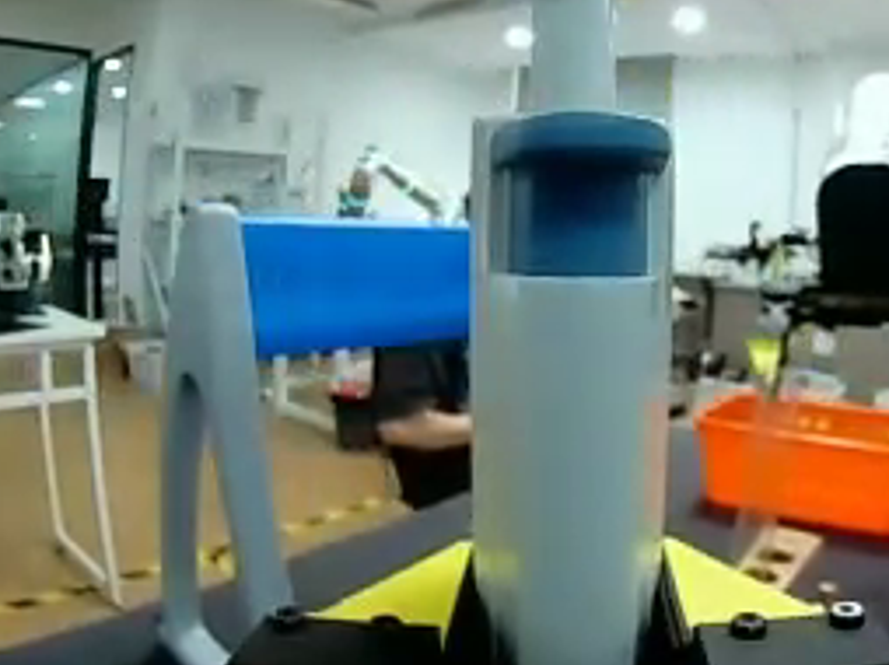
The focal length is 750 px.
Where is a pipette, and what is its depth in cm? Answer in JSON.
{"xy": [568, 516], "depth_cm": 8.0}
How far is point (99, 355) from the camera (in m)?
4.345
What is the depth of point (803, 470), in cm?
66.2
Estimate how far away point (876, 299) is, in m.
0.429
